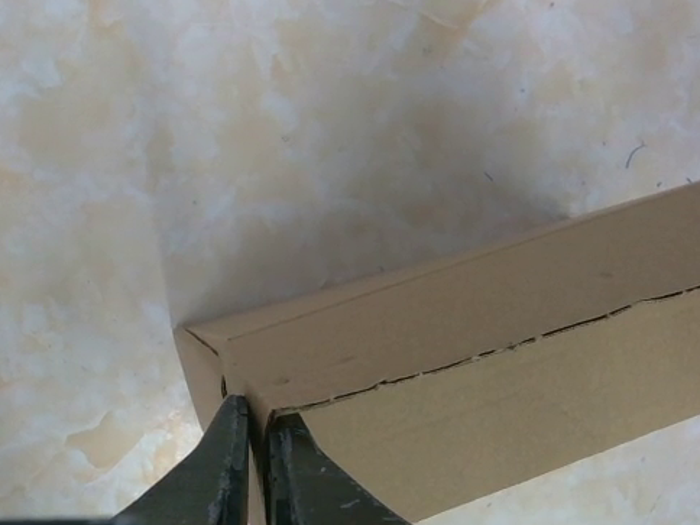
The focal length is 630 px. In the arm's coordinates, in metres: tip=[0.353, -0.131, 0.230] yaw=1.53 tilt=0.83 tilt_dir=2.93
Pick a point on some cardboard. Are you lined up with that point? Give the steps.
Cardboard: at (475, 368)
Spot straight below the gripper: (195, 346)
Error right in the picture: about 0.067 m
Error up in the picture: about 0.007 m, after correcting for the viewing angle (in raw pixels, the point is below the landing spot)
Picture right, in the arm's axes = (cos(yaw), sin(yaw)) = (cos(1.53), sin(1.53)) = (0.041, 0.999)
Picture up, in the arm's axes = (-sin(yaw), cos(yaw)) = (-0.999, 0.041)
Move = error right * picture right + error up * picture up = 0.067 * (0.041, 0.999) + 0.007 * (-0.999, 0.041) = (-0.004, 0.067) m
New position = tip + move = (0.353, -0.131) + (-0.004, 0.067) = (0.349, -0.064) m
Length of the move = sqrt((-0.004)^2 + 0.067^2) = 0.067 m
Lined up (within 0.02 m)? 0.067 >= 0.02, so no
